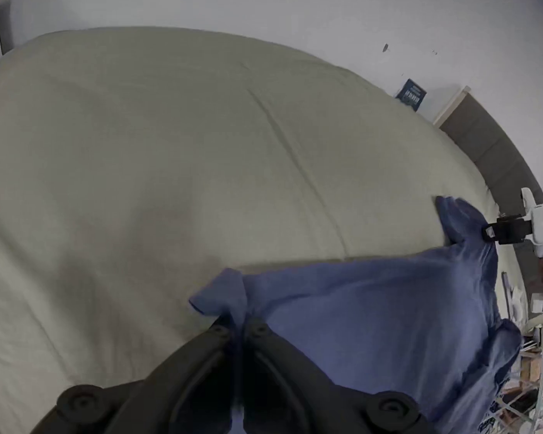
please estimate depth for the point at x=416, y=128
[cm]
About 64.0 cm from the camera.

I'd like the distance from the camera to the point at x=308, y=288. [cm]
Looks like 16.4 cm.

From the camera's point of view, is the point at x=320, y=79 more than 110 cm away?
No.

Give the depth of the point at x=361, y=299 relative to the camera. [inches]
It's 6.9 in away.

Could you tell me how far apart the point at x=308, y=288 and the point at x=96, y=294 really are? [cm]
Roughly 15.5 cm.

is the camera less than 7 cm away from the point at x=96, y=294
No.

